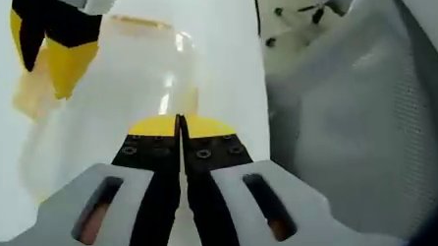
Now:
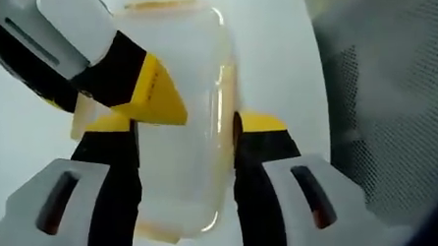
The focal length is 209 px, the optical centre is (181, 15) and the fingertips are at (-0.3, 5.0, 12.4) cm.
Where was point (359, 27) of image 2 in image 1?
[308, 83]
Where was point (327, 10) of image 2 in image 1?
[279, 73]
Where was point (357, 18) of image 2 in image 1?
[309, 75]
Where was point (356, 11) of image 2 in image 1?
[310, 69]
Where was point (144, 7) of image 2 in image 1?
[129, 21]
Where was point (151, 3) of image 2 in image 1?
[135, 19]
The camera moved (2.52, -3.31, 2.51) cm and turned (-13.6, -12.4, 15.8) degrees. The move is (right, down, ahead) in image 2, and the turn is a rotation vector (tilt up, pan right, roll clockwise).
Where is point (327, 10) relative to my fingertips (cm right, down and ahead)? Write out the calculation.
Match in image 1: (279, 73)
Lens distortion: too large to triangulate
Depth by eye: about 18.3 cm
Right of the camera: about 15.6 cm
Down from the camera: about -0.6 cm
Offset = (right, down, depth) - fingertips = (15.6, -0.6, 18.3) - (-0.3, 5.0, 12.4) = (15.9, -5.6, 5.9) cm
Would closing now pinch that exact spot? no
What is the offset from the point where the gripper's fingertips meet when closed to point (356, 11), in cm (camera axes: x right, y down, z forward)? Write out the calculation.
Match in image 1: (310, 69)
Lens distortion: too large to triangulate
Depth by eye: about 13.9 cm
Right of the camera: about 15.9 cm
Down from the camera: about -0.4 cm
Offset = (right, down, depth) - fingertips = (15.9, -0.4, 13.9) - (-0.3, 5.0, 12.4) = (16.2, -5.4, 1.5) cm
Would closing now pinch that exact spot? no
